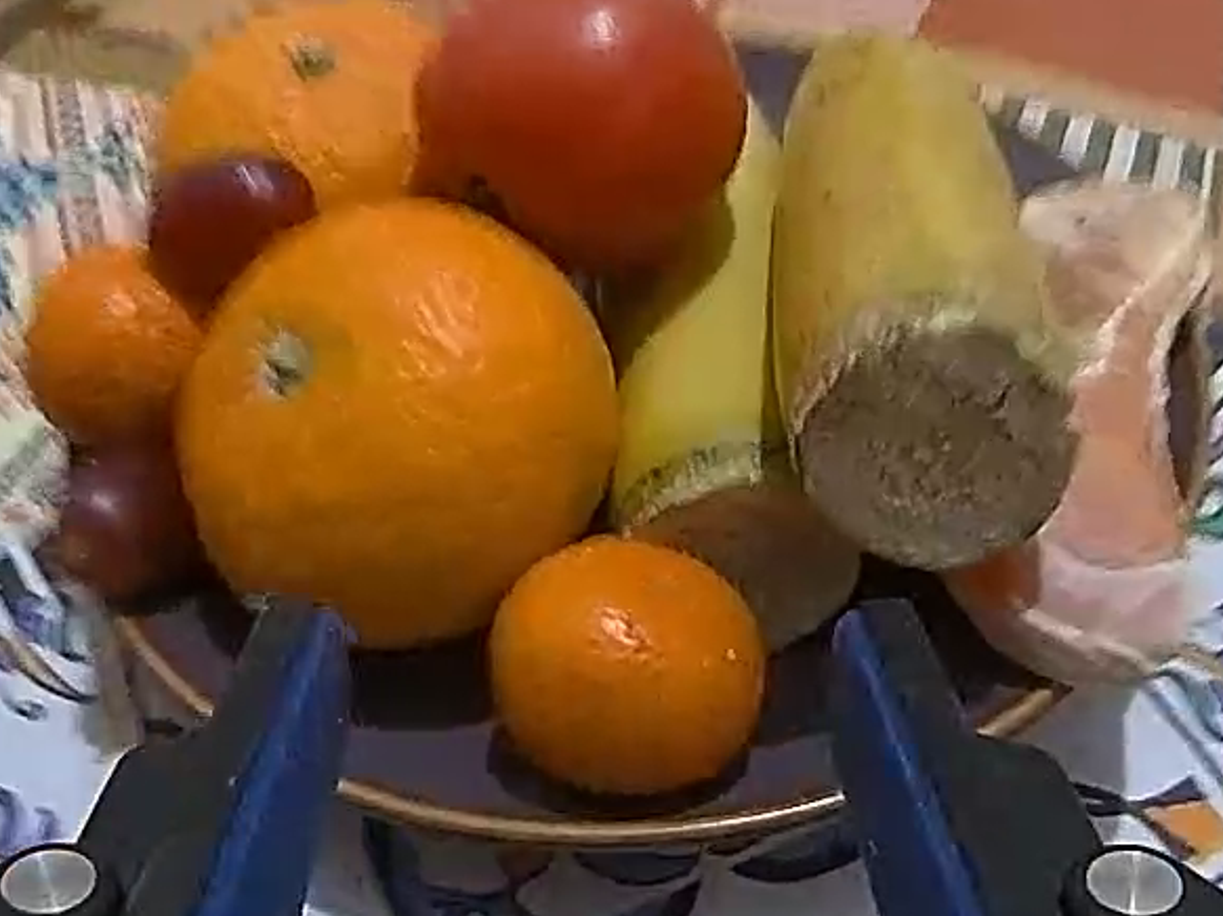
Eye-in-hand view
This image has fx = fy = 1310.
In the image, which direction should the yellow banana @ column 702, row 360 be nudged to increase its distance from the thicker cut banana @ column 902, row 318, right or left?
left
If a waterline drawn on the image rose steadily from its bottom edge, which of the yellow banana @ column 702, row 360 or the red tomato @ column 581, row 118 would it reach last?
the red tomato
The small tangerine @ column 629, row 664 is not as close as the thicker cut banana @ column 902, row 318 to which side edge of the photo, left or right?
right
